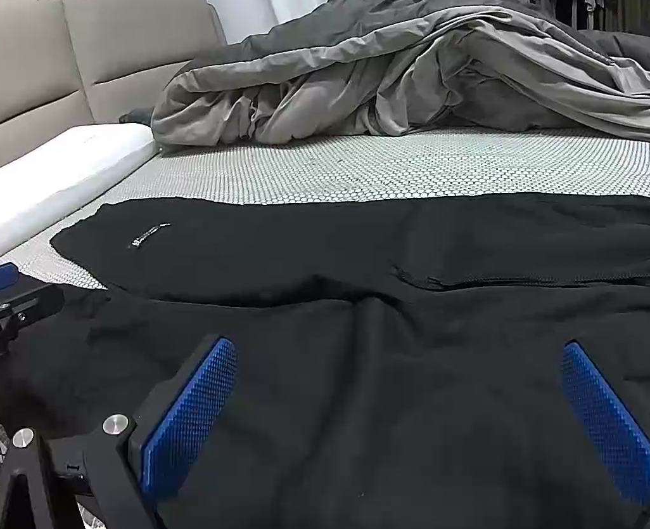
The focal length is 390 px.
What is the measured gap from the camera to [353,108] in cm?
78.6

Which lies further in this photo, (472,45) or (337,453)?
(472,45)

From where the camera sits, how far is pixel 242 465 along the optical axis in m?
0.176

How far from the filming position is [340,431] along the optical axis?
0.593ft

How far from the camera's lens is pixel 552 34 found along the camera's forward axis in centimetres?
54.6

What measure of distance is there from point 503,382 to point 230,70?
843mm

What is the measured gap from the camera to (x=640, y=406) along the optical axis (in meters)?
0.062

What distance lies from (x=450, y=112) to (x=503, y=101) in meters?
0.120

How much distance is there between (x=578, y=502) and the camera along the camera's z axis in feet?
0.371

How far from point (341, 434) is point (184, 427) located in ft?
0.366

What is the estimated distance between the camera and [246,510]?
0.154 metres

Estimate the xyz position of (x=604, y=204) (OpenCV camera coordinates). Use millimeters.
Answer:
(290, -58, 328)

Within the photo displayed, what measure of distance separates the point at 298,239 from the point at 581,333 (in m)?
0.285

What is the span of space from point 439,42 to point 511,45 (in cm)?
13.8

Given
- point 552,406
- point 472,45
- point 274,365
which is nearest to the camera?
point 552,406

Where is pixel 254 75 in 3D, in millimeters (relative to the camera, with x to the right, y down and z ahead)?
(-166, -407, 776)

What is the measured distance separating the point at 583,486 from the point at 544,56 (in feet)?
2.308

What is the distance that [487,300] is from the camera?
0.233 metres

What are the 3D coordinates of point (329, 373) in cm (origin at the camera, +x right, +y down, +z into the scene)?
(0.1, 6.1, 21.3)

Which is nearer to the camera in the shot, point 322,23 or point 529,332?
point 529,332

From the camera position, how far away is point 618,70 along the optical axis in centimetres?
53.3

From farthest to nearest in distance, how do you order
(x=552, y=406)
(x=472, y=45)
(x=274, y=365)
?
(x=472, y=45) > (x=274, y=365) > (x=552, y=406)

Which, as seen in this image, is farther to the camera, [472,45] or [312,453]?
[472,45]
